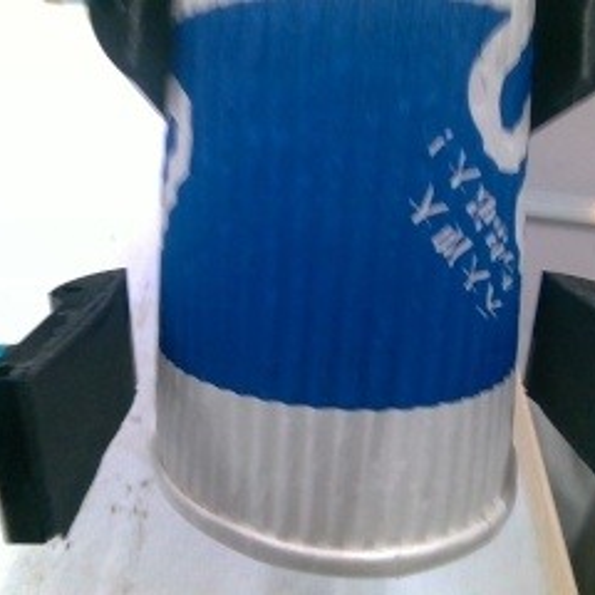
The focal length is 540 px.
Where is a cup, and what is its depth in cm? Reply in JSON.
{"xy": [340, 286], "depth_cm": 8.6}
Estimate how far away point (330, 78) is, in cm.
8.0
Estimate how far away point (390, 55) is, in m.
0.08
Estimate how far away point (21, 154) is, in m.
0.34
